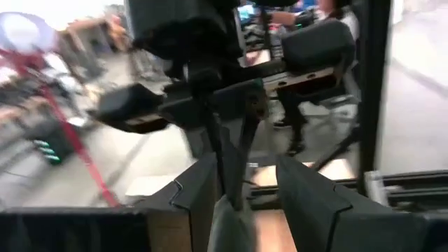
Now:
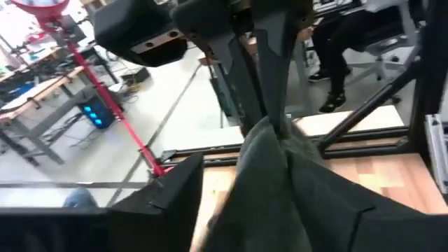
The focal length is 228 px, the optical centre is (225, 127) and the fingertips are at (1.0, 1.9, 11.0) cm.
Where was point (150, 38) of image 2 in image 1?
[141, 115]
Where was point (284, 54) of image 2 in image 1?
[243, 142]
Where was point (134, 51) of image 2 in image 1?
[127, 123]
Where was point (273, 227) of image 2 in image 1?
out of view
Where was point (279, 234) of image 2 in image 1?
out of view
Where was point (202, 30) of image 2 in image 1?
[182, 123]
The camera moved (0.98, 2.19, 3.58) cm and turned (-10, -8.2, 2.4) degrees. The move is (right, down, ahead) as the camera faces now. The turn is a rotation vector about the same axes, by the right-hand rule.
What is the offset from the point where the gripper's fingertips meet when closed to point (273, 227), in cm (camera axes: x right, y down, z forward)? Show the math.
Match in image 1: out of view, so can't triangulate
Depth ≈ 10.3 cm
Right of the camera = (x - centre x) · depth / focal length = (273 - 225) · 10.3 / 228 = 2.2 cm
Down from the camera = (y - centre y) · depth / focal length = (227 - 127) · 10.3 / 228 = 4.5 cm
From the fingertips = (right, down, depth) - fingertips = (2.2, 4.5, 10.3) - (1.0, 1.9, 11.0) = (1.2, 2.6, -0.7) cm
Would the fingertips close on that exact spot? no
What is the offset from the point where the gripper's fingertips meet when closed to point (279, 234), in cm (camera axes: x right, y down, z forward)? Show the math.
Match in image 1: out of view, so can't triangulate
Depth ≈ 10.3 cm
Right of the camera = (x - centre x) · depth / focal length = (279 - 225) · 10.3 / 228 = 2.4 cm
Down from the camera = (y - centre y) · depth / focal length = (234 - 127) · 10.3 / 228 = 4.8 cm
From the fingertips = (right, down, depth) - fingertips = (2.4, 4.8, 10.3) - (1.0, 1.9, 11.0) = (1.4, 2.9, -0.7) cm
Would the fingertips close on that exact spot? no
